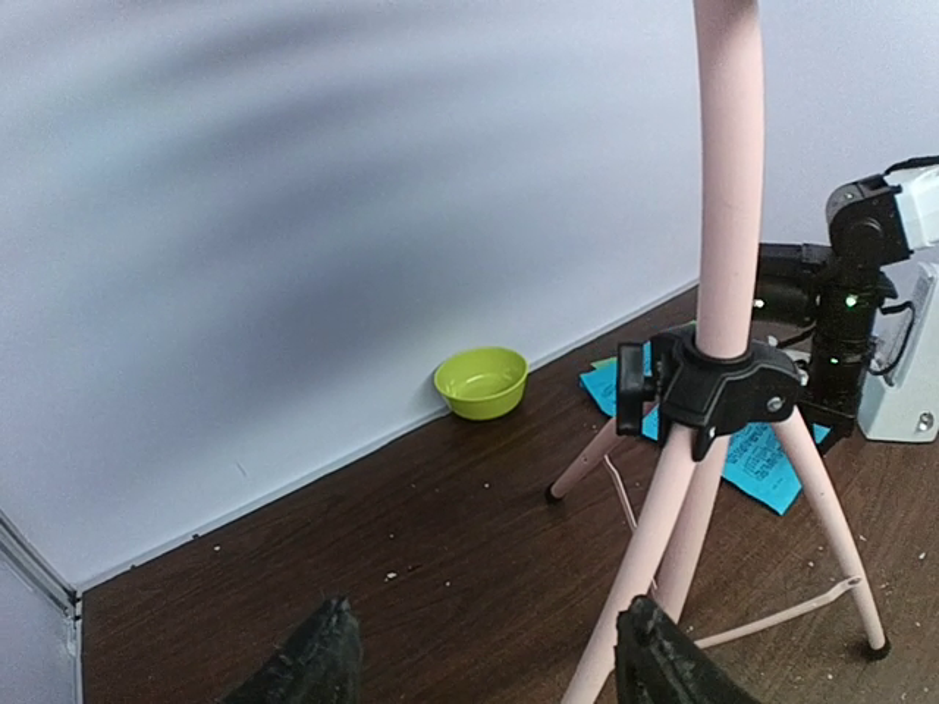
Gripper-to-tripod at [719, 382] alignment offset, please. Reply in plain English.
The move is 0.076m right and 0.020m up.
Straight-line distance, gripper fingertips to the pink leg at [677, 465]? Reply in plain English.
It's 0.094m.
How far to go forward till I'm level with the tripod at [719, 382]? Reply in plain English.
Estimated 0.073m.
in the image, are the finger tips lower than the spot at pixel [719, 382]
Yes.
